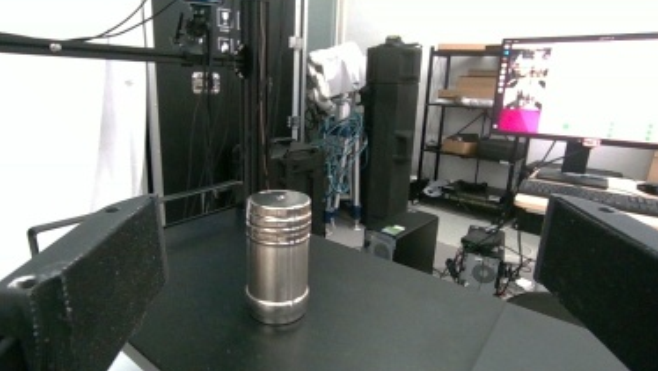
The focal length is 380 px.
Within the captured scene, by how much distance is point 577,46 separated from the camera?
4.317ft

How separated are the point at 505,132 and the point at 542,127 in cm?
12.6

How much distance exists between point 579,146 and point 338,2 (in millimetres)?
2513

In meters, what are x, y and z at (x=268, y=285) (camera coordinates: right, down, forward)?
(-0.038, 0.062, 0.235)

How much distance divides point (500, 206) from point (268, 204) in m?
2.80

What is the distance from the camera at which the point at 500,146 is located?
2.77 m

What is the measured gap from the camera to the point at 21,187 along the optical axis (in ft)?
4.56

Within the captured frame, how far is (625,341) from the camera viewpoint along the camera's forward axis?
0.07 metres

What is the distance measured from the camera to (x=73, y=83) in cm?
147.4

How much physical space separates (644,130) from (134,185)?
1957 millimetres

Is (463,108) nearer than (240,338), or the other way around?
(240,338)

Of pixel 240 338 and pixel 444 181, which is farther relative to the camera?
pixel 444 181

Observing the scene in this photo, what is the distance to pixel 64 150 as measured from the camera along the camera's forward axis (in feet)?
4.84

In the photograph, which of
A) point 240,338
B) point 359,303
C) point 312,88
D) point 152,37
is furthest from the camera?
point 312,88

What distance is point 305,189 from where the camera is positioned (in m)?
2.13

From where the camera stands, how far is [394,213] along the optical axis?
254.9 cm

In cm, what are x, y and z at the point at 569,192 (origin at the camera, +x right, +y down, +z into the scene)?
(74.4, 2.2, 120.8)

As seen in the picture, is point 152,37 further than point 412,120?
No

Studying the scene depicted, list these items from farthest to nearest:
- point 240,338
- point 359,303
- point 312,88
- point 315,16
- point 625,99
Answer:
point 315,16, point 312,88, point 625,99, point 359,303, point 240,338

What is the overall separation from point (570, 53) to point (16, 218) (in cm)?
209.0

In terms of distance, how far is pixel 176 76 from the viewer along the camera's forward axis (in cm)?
183.9

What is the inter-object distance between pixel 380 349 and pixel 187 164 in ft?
6.29

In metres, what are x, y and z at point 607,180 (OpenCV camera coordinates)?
(0.994, -0.019, 1.393)
